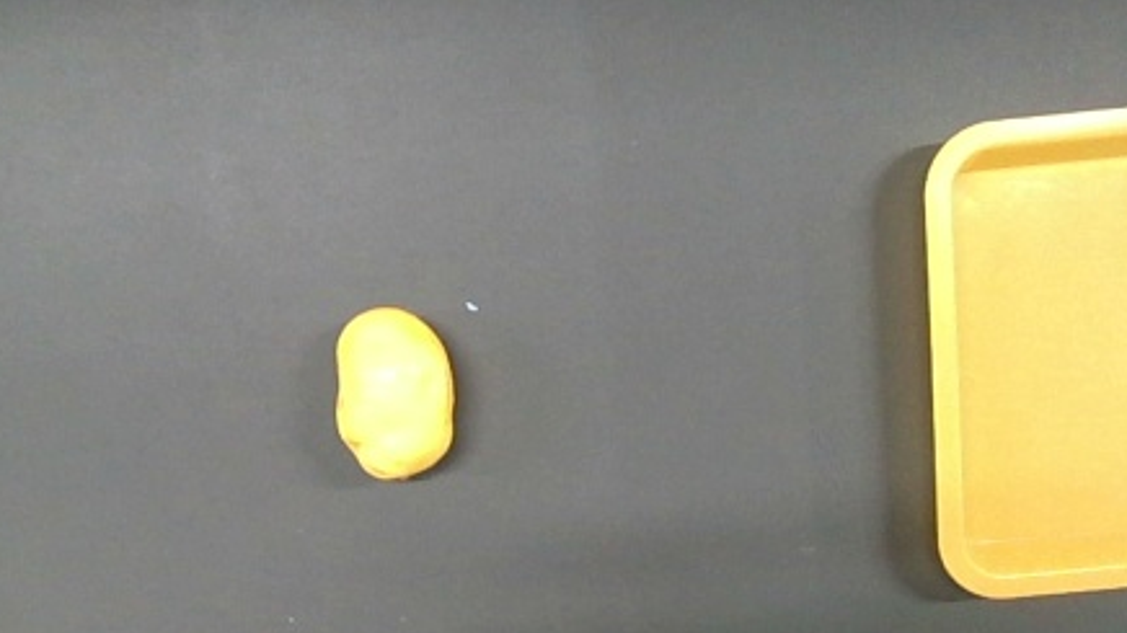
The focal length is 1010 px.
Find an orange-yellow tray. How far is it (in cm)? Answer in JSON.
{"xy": [1094, 241], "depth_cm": 56.0}
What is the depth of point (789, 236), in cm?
56.6
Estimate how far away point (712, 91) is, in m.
0.558
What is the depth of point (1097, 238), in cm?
55.9
